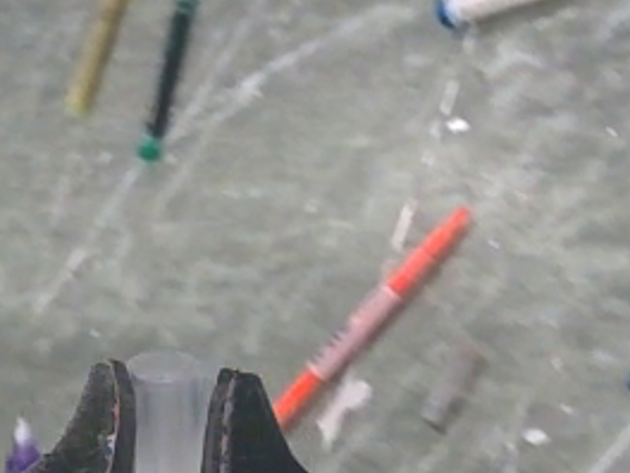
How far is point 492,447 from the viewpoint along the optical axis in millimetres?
401

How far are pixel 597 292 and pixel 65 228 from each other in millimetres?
292

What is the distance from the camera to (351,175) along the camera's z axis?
480 mm

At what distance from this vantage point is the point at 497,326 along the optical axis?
0.42 metres

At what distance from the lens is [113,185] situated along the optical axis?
55.5 centimetres

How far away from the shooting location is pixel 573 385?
39.5 cm

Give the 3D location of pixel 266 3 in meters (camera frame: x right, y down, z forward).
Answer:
(-0.027, -0.122, 0.548)

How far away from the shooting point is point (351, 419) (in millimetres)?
435

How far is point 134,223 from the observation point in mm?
537

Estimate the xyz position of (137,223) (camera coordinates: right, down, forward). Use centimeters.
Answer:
(-9.4, -0.7, 53.6)

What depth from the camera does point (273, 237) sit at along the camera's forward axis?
19.27 inches

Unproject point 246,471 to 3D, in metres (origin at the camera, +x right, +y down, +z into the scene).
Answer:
(-0.007, 0.023, 0.101)

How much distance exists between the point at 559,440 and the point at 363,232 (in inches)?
5.03

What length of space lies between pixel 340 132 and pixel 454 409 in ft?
0.48

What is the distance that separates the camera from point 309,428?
44.3cm
